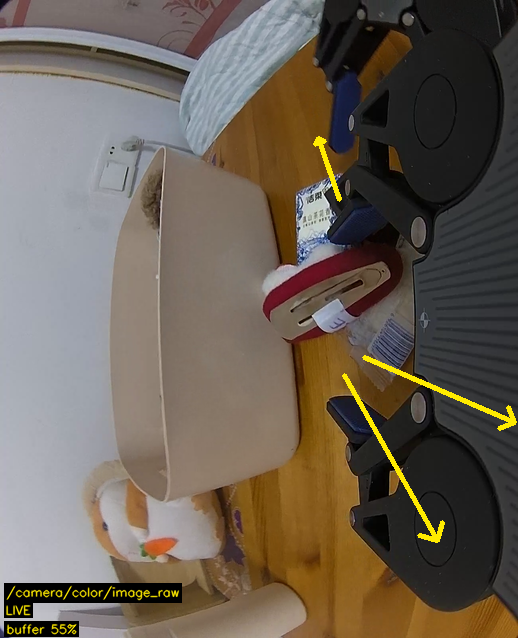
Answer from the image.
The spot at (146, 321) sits 0.361 m from the camera.
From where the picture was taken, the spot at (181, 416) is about 0.159 m away.
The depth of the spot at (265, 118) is 0.309 m.
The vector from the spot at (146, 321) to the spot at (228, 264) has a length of 0.197 m.
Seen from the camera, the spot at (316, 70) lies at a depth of 0.239 m.
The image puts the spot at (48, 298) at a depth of 0.394 m.
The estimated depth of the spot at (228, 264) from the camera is 0.213 m.
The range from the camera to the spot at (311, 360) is 0.232 m.
